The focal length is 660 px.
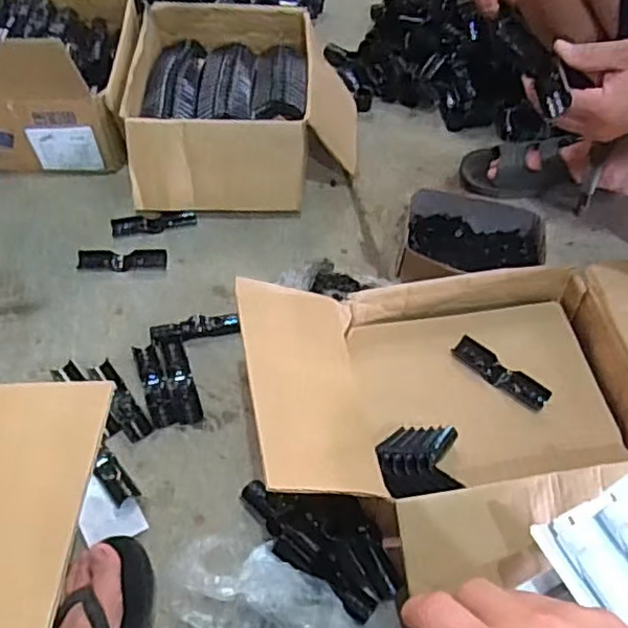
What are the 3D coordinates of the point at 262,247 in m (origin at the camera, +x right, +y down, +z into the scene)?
(-0.080, -0.103, 1.059)

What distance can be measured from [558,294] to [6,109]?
0.852 meters

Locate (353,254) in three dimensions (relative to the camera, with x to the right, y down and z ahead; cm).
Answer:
(6.3, -9.2, 104.8)

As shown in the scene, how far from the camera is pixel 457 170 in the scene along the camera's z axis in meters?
1.171

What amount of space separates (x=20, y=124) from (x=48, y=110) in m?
0.050

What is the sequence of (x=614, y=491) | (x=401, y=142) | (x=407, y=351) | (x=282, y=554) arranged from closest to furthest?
(x=614, y=491), (x=282, y=554), (x=407, y=351), (x=401, y=142)

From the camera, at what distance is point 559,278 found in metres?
0.875

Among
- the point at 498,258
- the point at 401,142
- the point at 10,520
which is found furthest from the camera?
the point at 401,142

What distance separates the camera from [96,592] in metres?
0.654

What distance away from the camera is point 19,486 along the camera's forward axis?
0.508 meters

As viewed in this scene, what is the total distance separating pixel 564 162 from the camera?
110.4cm

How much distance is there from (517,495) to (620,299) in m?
0.302

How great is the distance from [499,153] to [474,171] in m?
0.058

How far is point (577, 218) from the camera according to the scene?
1.125 metres

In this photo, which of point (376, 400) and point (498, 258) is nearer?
point (376, 400)

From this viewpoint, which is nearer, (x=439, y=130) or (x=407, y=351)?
(x=407, y=351)

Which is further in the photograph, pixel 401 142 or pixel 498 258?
pixel 401 142

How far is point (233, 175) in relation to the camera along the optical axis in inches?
41.74

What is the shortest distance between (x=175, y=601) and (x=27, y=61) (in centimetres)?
77.7

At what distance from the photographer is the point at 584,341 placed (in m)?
0.858

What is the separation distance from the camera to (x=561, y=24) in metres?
0.927

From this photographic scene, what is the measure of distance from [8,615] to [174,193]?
0.731 m

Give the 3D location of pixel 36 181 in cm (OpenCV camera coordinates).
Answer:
(-46.4, -21.9, 114.8)
